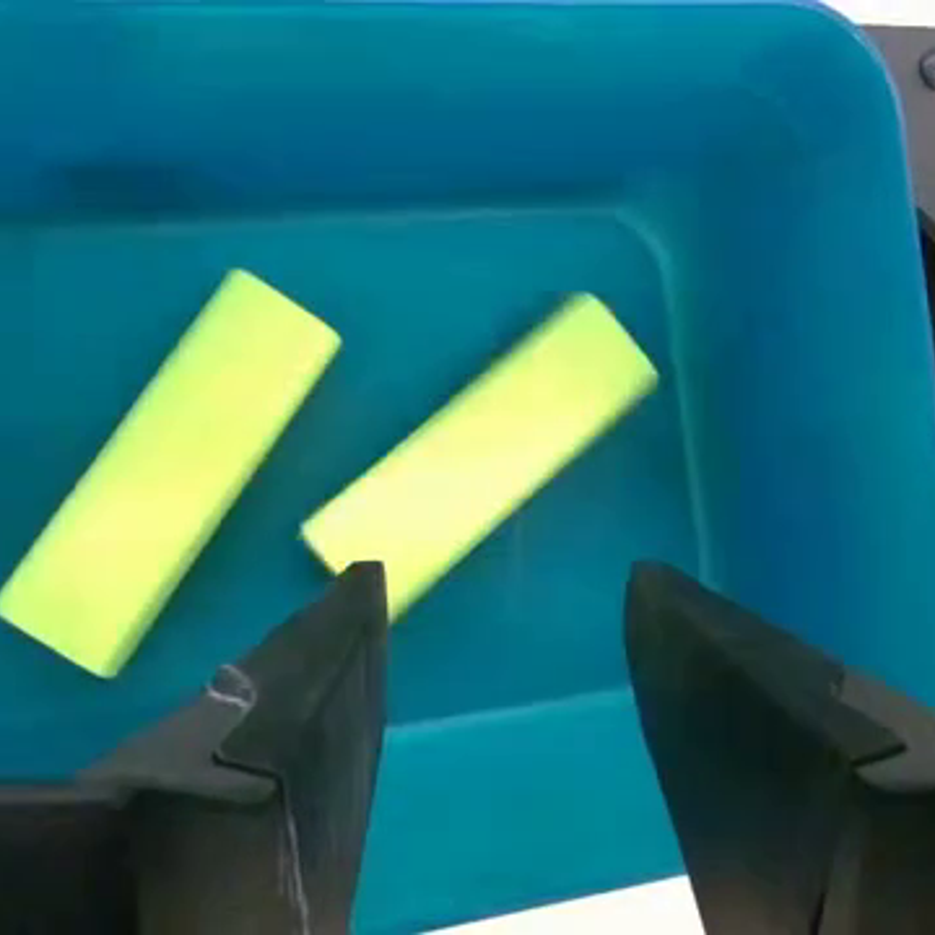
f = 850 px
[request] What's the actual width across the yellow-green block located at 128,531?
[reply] The width across the yellow-green block located at 128,531 works out to 2.5 cm.
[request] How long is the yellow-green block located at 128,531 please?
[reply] Lengthwise, the yellow-green block located at 128,531 comes in at around 7.4 cm.
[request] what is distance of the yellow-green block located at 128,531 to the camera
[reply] From the look of it, the yellow-green block located at 128,531 is 15.2 cm from the camera.
